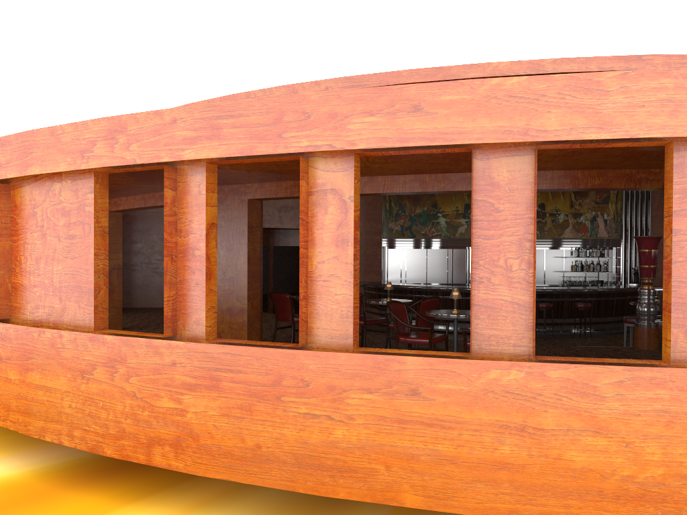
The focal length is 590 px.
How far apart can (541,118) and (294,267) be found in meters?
25.2

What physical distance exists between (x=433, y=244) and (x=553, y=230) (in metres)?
3.15

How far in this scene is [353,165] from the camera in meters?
4.49

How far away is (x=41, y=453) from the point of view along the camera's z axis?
6.58 m

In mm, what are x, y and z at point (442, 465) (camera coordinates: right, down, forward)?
(682, 1375, 4101)

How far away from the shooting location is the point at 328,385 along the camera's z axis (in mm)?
4338

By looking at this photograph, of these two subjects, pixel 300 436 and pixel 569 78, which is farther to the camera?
pixel 300 436

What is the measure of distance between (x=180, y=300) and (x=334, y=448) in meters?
1.85

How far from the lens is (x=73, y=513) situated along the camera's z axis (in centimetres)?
505

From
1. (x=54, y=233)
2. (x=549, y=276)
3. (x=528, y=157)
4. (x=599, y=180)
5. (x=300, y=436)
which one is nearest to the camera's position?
(x=528, y=157)

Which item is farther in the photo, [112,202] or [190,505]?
[112,202]

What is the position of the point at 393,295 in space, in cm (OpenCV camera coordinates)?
(122, 72, 1446)

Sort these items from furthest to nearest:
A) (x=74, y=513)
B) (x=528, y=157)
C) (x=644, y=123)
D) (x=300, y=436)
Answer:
1. (x=74, y=513)
2. (x=300, y=436)
3. (x=528, y=157)
4. (x=644, y=123)

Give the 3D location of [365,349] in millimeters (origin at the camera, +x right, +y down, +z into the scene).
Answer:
(166, 617, 4407)

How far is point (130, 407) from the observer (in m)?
5.07

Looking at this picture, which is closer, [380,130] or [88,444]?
[380,130]

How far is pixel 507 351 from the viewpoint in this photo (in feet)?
13.8

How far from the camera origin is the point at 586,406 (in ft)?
12.7

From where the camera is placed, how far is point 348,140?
427 cm

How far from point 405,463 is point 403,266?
12.3 m

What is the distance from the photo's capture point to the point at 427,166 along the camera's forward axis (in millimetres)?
6233

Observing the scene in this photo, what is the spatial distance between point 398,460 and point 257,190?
4.49 metres

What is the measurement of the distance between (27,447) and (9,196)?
285 cm
